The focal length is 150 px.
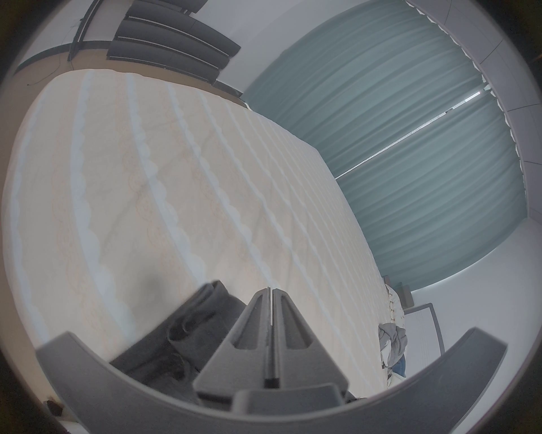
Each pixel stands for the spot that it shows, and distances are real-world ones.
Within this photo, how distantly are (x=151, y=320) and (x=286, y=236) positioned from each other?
0.225 metres

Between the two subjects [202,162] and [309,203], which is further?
[309,203]

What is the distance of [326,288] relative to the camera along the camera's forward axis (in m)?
0.289

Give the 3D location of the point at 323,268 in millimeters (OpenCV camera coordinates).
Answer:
(122, 116, 316)

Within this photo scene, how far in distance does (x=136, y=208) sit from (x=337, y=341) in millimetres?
403

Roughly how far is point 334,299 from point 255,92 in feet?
7.230

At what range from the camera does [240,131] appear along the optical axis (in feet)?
1.023

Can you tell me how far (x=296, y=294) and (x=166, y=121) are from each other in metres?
0.331

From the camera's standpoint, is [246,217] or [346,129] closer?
[246,217]

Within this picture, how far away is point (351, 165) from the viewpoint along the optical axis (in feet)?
4.299

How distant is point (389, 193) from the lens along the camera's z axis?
118.9 cm

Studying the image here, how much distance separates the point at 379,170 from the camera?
1183 mm

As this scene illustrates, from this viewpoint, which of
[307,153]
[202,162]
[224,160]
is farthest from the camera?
[307,153]

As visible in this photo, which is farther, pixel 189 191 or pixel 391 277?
pixel 391 277

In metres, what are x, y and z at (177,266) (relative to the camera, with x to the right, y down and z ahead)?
(-0.084, 0.044, 0.115)

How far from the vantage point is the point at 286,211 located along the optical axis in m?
0.300

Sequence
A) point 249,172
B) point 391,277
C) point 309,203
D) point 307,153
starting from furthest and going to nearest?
point 391,277
point 307,153
point 309,203
point 249,172

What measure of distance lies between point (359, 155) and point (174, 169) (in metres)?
1.568

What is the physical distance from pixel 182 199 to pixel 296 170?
15.71 inches

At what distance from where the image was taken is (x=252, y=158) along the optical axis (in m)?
0.298

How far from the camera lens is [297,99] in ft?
4.375

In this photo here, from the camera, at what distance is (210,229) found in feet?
0.519

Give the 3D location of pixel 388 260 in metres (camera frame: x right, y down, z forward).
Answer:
(1.355, 0.490, 1.363)
